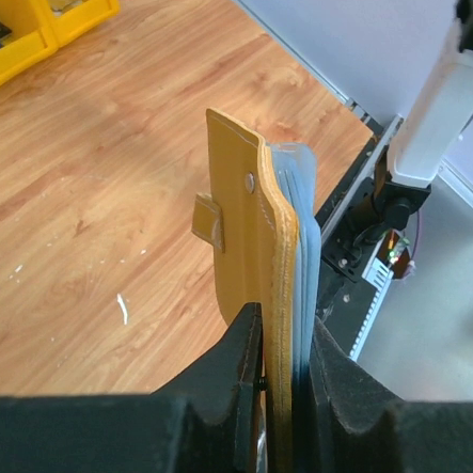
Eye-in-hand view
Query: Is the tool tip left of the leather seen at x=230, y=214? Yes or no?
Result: no
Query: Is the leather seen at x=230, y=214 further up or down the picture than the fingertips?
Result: up
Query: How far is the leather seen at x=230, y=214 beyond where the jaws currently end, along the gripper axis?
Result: 0.032 m
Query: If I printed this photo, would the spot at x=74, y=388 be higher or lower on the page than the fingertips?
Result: lower
